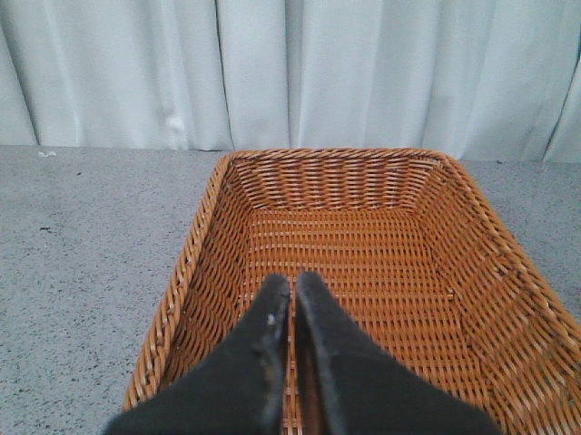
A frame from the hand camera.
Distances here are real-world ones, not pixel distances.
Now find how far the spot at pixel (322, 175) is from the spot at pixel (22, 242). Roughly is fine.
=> 302 mm
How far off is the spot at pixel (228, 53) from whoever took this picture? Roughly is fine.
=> 549 mm
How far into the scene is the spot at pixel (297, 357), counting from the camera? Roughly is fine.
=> 106 mm
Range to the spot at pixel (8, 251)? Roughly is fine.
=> 424 mm
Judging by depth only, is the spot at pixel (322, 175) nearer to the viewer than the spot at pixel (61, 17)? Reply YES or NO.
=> YES
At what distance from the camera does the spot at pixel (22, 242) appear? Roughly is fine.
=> 437 mm
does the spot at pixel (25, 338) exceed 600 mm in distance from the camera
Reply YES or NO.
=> NO
